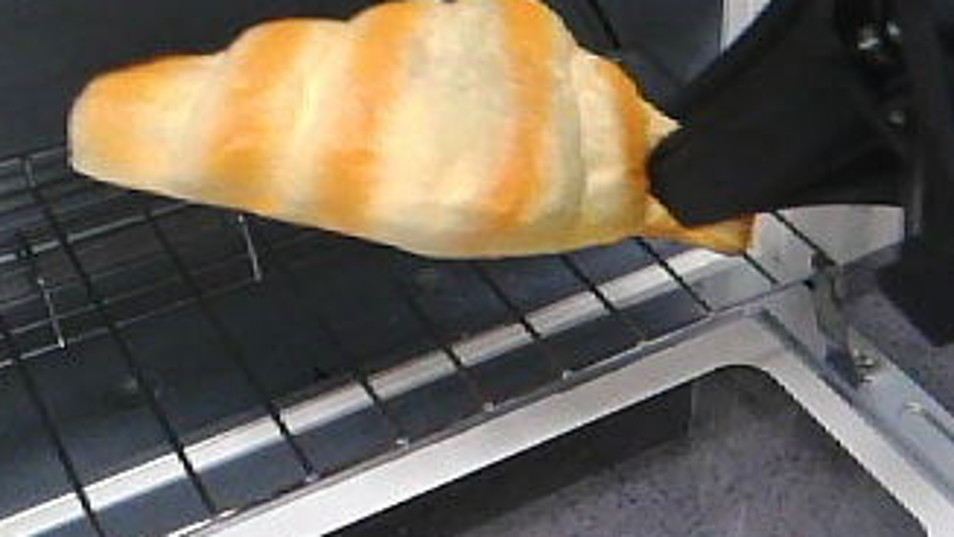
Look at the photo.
The estimated width of the bread at x=444, y=129 is 0.055 m.
Measured along its longest side, the bread at x=444, y=129 is about 0.125 m.
